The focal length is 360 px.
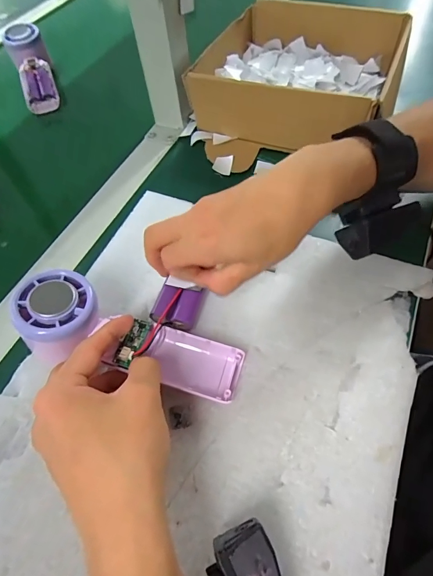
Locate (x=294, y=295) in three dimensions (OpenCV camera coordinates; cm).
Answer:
(6.7, 0.6, 31.0)

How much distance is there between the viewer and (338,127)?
375mm

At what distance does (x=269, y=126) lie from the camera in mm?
400

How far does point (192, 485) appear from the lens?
0.236 metres

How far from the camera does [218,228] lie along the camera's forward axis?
0.807 feet

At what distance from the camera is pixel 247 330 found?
29.4 cm

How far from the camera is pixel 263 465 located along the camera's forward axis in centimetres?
23.8

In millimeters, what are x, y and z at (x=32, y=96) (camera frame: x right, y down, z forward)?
(-256, -268, 508)

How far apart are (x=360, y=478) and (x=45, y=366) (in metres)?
0.240

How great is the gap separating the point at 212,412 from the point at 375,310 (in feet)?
0.507

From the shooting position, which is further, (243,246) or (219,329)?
(219,329)

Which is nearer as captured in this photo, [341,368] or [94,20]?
[341,368]

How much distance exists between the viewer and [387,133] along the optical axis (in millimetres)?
257

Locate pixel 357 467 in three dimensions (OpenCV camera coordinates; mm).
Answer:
(89, 114, 231)

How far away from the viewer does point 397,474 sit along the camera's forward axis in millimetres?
228

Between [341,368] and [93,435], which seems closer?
[93,435]

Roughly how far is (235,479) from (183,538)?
45 millimetres

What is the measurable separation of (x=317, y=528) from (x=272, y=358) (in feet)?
0.364

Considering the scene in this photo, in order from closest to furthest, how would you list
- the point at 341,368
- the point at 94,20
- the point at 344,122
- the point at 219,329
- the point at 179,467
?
the point at 179,467, the point at 341,368, the point at 219,329, the point at 344,122, the point at 94,20

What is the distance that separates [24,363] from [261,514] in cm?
20.8

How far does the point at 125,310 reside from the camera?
312 mm

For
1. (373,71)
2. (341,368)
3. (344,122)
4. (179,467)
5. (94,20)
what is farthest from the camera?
(94,20)
